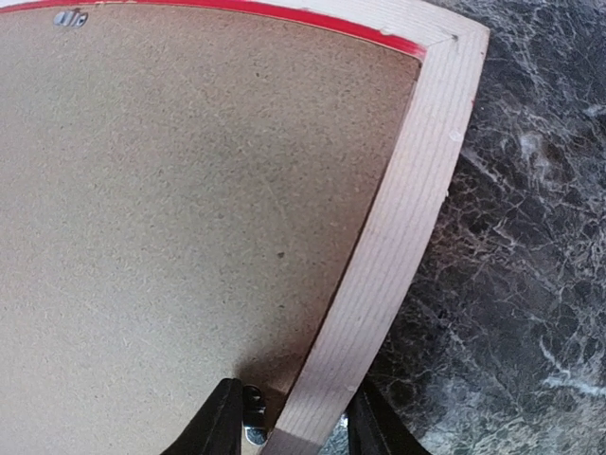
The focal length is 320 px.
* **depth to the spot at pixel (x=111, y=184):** 0.101 m
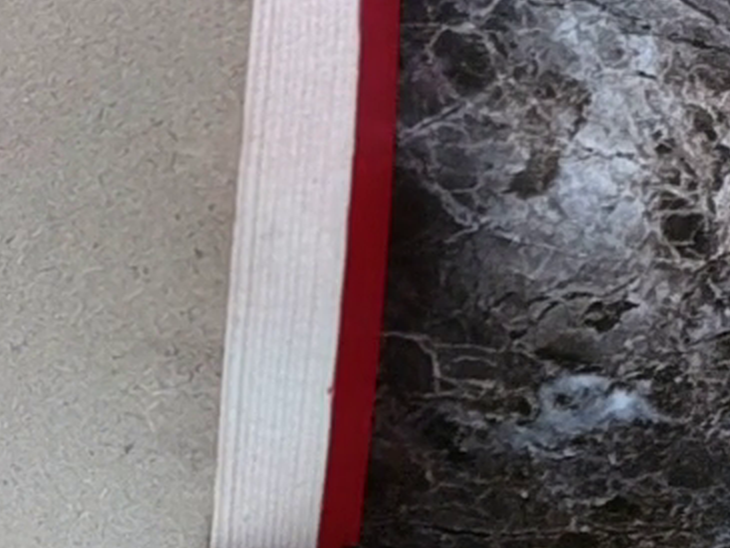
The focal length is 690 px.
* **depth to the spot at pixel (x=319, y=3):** 0.084 m
